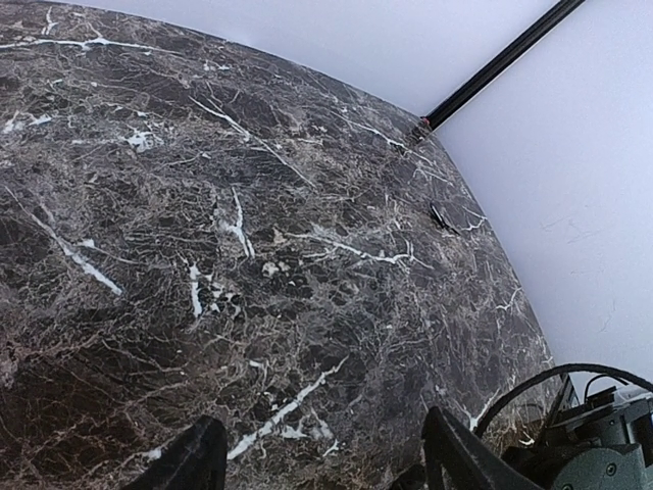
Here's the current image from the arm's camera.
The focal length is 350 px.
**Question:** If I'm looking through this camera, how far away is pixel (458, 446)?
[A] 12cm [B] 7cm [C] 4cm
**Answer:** B

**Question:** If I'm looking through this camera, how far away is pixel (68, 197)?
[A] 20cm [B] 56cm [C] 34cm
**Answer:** A

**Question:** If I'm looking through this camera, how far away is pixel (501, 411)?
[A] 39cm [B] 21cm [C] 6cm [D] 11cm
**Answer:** A

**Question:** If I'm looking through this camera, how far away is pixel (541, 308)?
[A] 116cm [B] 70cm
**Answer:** B

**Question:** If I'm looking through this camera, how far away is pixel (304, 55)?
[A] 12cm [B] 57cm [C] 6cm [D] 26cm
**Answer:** B

